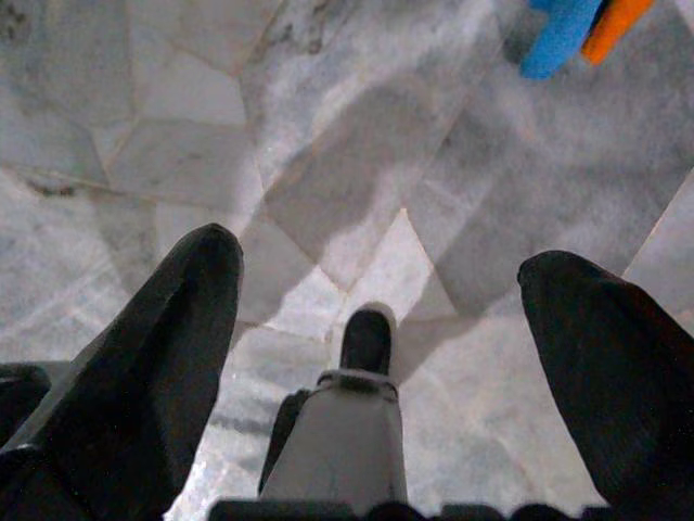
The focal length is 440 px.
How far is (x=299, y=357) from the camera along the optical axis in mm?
626

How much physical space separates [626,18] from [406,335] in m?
0.44

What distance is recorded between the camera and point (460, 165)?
0.61 meters

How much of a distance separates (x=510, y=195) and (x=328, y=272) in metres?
0.28

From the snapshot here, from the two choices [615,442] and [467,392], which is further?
[467,392]

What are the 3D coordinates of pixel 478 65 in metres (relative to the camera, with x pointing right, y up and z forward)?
(0.182, 0.263, 0.609)

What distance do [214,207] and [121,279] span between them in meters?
0.17

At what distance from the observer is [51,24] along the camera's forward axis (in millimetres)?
650

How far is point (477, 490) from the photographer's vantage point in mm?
606

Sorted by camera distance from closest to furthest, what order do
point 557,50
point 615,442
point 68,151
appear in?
1. point 615,442
2. point 557,50
3. point 68,151

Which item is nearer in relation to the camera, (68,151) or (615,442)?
(615,442)

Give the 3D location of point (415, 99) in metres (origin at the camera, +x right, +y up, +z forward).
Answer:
(0.096, 0.218, 0.613)

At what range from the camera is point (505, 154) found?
60.8cm

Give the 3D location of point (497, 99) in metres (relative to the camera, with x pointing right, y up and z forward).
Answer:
(0.208, 0.216, 0.608)

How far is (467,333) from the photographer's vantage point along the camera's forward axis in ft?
2.02

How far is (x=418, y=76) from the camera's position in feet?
2.01

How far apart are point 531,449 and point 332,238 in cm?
40.2

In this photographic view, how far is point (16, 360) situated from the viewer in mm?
653

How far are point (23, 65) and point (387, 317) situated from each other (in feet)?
2.14

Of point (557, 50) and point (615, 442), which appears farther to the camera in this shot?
point (557, 50)

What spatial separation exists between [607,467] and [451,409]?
58.2cm

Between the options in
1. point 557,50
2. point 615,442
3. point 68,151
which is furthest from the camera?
point 68,151

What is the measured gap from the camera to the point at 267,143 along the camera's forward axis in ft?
2.05
